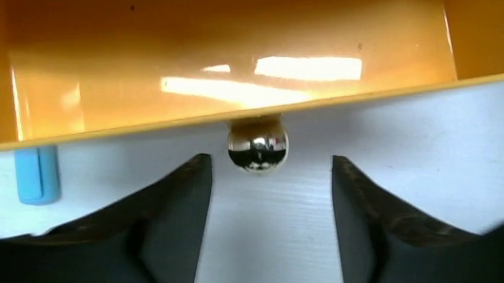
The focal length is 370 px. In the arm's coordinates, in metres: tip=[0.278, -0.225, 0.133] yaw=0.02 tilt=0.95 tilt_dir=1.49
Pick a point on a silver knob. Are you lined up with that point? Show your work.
Silver knob: pixel (258, 141)
Spot straight below the gripper: (270, 164)
Gap right in the image ≈ -0.006 m
Gap up in the image ≈ 0.009 m
Image right, in the arm's axes = (cos(yaw), sin(yaw)) = (cos(0.02), sin(0.02)) = (1.000, 0.020)
Image up, in the arm's axes = (-sin(yaw), cos(yaw)) = (-0.020, 1.000)
Move = gap right · image right + gap up · image up = -0.006 · (1.000, 0.020) + 0.009 · (-0.020, 1.000) = (-0.006, 0.009) m
New position = tip + move = (0.278, -0.225) + (-0.006, 0.009) = (0.272, -0.216) m
Length of the move = √((-0.006)² + 0.009²) = 0.011 m
Lined up (within 0.02 m)? 0.011 < 0.02, so yes
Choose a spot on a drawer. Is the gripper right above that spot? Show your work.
Drawer: pixel (140, 16)
Spot straight below the gripper: (270, 164)
Gap right in the image ≈ -0.058 m
Gap up in the image ≈ 0.066 m
Image right, in the arm's axes = (cos(yaw), sin(yaw)) = (cos(0.02), sin(0.02)) = (1.000, 0.020)
Image up, in the arm's axes = (-sin(yaw), cos(yaw)) = (-0.020, 1.000)
Move = gap right · image right + gap up · image up = -0.058 · (1.000, 0.020) + 0.066 · (-0.020, 1.000) = (-0.059, 0.065) m
New position = tip + move = (0.278, -0.225) + (-0.059, 0.065) = (0.219, -0.160) m
Length of the move = √((-0.059)² + 0.065²) = 0.088 m
Lined up (within 0.02 m)? 0.088 ≥ 0.02, so no
